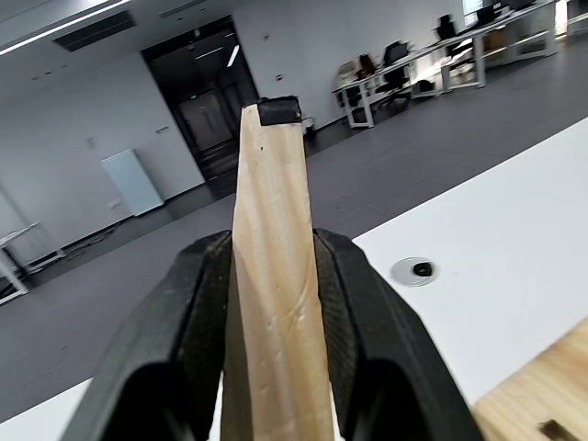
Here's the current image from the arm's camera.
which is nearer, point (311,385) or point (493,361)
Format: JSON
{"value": "point (311,385)"}

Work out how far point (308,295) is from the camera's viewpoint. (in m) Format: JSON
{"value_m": 0.083}

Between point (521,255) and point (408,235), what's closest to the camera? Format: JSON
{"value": "point (521,255)"}

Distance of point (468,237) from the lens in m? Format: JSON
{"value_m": 0.421}

